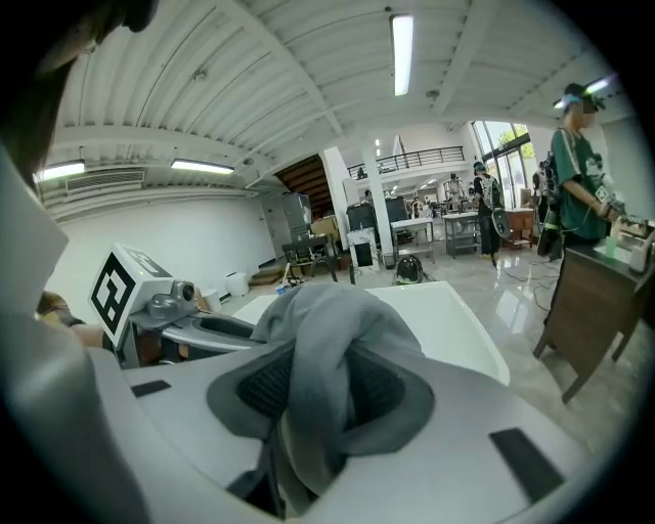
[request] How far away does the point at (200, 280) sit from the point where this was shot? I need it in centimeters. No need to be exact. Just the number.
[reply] 278
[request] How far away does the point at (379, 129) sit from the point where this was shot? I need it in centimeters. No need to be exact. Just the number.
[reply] 220
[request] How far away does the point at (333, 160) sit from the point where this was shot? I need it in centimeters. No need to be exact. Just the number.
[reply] 340
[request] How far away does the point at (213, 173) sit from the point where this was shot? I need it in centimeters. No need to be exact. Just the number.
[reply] 262
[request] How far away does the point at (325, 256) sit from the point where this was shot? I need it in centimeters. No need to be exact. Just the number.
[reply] 339
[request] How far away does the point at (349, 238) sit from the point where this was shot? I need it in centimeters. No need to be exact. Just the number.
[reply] 264
